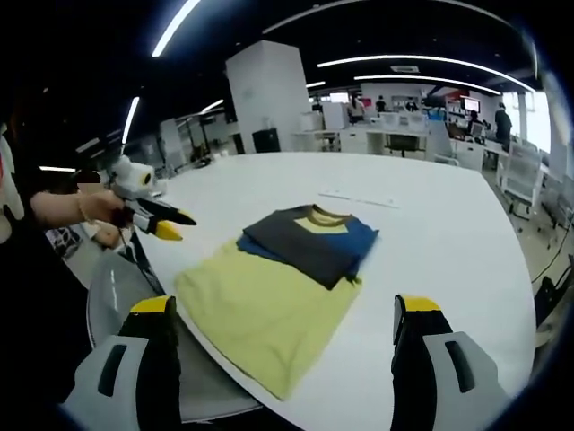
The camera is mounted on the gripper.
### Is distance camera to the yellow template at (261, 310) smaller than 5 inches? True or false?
False.

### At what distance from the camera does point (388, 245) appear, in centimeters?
Looks like 37.9 centimeters.

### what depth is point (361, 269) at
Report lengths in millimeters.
Maybe 342 millimeters.

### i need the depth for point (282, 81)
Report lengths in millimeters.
Maybe 2732 millimeters.

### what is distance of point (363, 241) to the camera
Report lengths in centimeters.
Its depth is about 39.9 centimeters.

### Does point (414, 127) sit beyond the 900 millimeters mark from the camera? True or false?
True.

